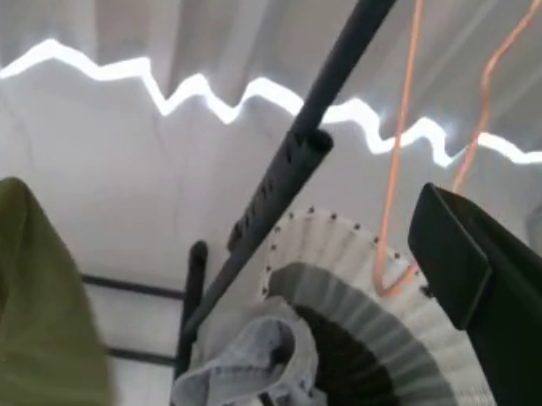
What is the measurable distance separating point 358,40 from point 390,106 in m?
1.07

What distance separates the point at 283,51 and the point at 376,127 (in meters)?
0.35

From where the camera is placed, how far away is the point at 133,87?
1.31 meters

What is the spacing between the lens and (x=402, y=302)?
0.84m

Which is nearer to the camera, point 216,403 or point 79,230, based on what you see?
point 216,403

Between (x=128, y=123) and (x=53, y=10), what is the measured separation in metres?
0.32

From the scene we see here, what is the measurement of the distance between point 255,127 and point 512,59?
1.921 ft

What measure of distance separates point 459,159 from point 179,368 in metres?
0.94

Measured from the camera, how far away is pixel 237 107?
1.36 m

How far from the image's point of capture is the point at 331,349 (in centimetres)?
104.6

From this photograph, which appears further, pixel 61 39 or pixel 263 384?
pixel 61 39

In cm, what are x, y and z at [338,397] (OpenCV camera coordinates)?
(12.8, 38.6, 106.2)

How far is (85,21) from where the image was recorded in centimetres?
117.6

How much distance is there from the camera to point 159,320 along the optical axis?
3.525 ft

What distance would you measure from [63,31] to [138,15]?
0.21 metres

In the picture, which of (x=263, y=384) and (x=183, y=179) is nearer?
(x=263, y=384)

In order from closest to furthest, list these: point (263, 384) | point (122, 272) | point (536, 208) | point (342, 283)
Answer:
point (263, 384), point (342, 283), point (122, 272), point (536, 208)

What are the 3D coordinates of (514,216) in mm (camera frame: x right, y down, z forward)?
(622, 37, 1483)

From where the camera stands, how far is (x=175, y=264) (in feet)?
3.73

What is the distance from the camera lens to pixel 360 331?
3.206 ft

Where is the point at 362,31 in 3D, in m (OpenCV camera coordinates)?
(0.059, -0.116, 0.368)

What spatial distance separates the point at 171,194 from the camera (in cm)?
120.7

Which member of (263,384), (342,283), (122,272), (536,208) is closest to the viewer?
(263,384)
